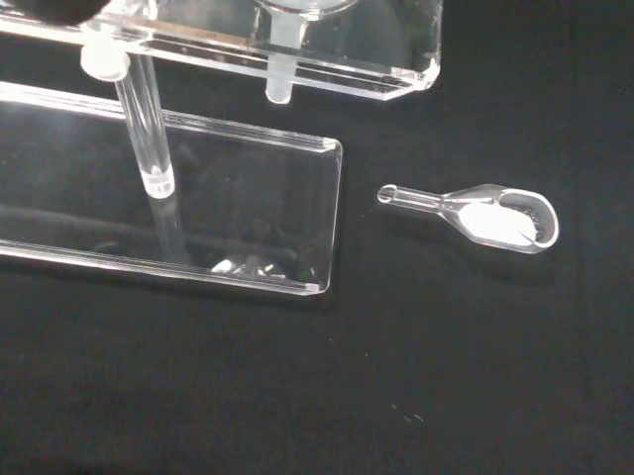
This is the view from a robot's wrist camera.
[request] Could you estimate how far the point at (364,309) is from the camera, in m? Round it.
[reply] Estimated at 0.33 metres.
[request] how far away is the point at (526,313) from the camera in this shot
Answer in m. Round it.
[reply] Its depth is about 0.35 metres.
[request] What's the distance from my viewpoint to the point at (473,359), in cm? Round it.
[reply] About 33 centimetres from the camera.
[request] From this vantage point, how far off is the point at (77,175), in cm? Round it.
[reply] 33 centimetres or so.
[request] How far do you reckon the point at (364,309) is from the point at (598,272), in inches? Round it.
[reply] About 6 inches.
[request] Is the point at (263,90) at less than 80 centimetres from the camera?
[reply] Yes
